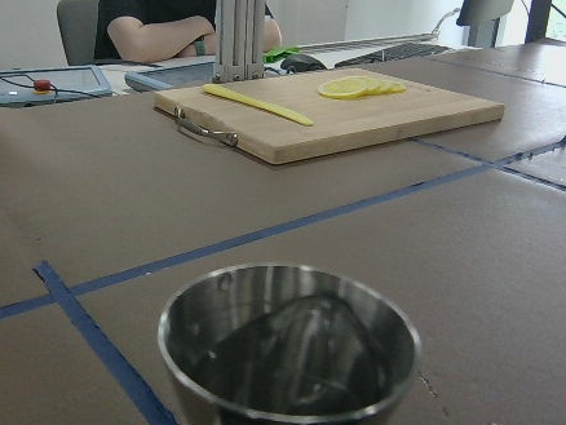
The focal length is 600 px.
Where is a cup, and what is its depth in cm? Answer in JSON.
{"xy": [290, 359], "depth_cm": 20.5}
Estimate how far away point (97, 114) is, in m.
0.68
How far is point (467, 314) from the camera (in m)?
0.33
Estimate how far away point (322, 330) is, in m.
0.20
